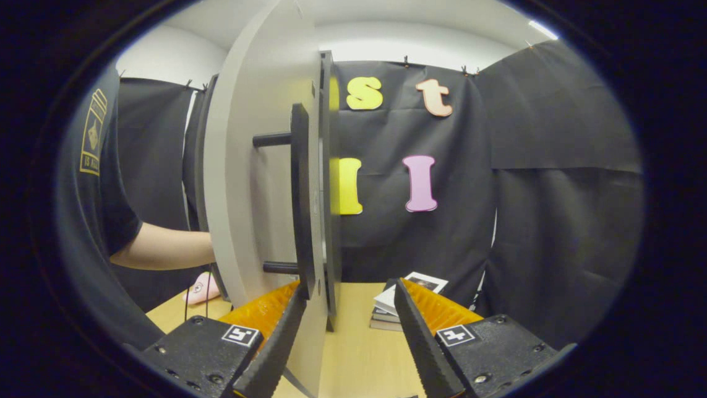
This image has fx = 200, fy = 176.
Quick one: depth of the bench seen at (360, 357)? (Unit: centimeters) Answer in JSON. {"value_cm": 37.7}
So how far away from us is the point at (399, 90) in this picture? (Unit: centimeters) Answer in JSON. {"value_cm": 87.8}
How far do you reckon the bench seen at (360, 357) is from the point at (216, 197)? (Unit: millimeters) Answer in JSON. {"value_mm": 559}
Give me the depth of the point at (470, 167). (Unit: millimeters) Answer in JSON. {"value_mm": 857}
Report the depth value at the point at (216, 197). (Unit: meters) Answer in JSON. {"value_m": 0.085}
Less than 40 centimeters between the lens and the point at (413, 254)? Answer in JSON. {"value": false}
